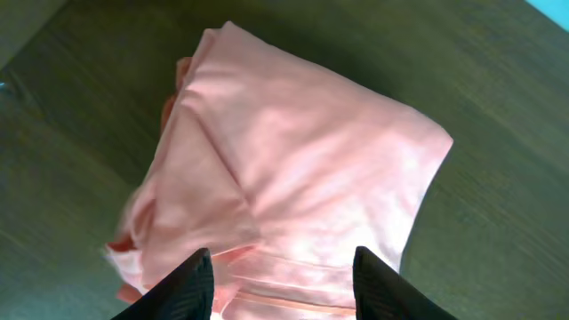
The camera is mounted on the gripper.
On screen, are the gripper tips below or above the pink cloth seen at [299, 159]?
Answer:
below
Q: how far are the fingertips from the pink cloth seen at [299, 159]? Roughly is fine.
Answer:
5 inches
